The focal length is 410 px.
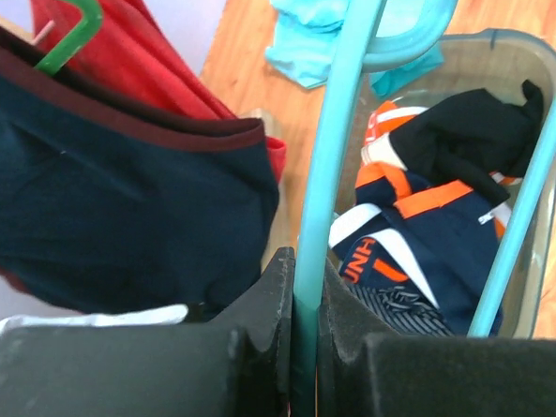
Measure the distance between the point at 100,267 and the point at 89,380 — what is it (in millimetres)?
560

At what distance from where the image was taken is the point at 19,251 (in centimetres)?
48.2

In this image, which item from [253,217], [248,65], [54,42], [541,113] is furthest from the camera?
[248,65]

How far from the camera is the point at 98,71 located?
1.128ft

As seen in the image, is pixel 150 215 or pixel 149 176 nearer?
pixel 149 176

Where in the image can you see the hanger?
[326, 149]

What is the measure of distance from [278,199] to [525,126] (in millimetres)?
282

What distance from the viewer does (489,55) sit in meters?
0.42

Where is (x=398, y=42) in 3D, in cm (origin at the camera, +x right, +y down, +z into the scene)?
(3.0, -4.1, 9.7)

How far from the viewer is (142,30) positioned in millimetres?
329

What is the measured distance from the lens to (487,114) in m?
0.39

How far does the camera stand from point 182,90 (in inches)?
15.04

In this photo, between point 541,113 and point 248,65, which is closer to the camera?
point 541,113

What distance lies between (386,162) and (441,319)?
6.63 inches

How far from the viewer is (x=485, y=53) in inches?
16.79

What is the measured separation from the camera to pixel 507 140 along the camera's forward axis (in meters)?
0.37

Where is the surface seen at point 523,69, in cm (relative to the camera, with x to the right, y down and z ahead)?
(25.9, -14.7, 40.6)

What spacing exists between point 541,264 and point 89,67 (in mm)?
421
